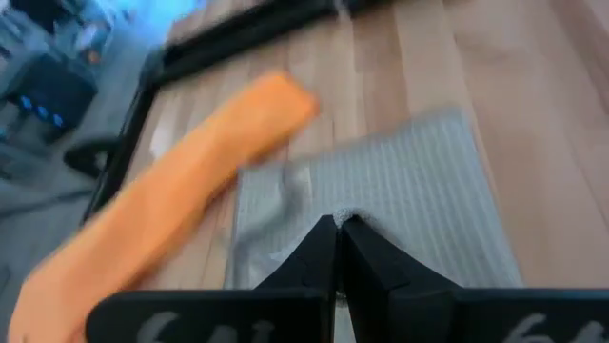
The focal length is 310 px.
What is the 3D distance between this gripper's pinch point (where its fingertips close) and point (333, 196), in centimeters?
13.0

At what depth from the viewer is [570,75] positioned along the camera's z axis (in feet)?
0.650

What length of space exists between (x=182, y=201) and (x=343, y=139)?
0.156m

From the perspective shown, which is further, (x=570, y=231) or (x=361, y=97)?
(x=361, y=97)

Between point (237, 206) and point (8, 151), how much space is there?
3.225m

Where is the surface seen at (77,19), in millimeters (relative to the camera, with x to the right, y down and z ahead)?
(-2674, -1805, 3547)

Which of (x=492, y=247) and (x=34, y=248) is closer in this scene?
(x=492, y=247)

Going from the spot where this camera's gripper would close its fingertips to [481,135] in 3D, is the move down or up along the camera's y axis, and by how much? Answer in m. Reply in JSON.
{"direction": "up", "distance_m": 0.045}

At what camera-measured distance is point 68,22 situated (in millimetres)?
3540

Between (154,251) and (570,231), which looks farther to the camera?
(154,251)

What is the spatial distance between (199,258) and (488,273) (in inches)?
8.78

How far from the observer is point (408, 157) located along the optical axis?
22.5 cm

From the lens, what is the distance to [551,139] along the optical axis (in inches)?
7.33

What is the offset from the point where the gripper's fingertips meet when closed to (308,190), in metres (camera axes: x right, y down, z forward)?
(-0.009, -0.007, 0.143)

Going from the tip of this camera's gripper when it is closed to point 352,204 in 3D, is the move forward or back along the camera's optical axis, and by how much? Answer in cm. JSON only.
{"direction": "forward", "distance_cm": 11.9}

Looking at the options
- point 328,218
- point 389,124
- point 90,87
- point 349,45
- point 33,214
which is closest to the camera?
point 328,218

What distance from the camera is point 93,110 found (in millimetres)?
2751

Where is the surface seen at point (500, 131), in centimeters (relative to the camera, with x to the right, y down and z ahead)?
(12.8, -2.9, 20.3)

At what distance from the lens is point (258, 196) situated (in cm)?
27.5

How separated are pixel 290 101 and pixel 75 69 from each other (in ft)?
11.924

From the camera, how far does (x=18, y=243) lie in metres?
2.235

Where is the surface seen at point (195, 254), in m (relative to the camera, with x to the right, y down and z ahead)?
(-0.101, 0.072, 0.277)

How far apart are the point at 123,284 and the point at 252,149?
0.549ft

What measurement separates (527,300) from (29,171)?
145.01 inches

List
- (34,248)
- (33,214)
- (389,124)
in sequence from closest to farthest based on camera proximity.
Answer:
(389,124)
(34,248)
(33,214)

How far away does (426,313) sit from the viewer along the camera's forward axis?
4.4 cm

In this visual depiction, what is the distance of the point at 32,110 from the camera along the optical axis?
2506mm
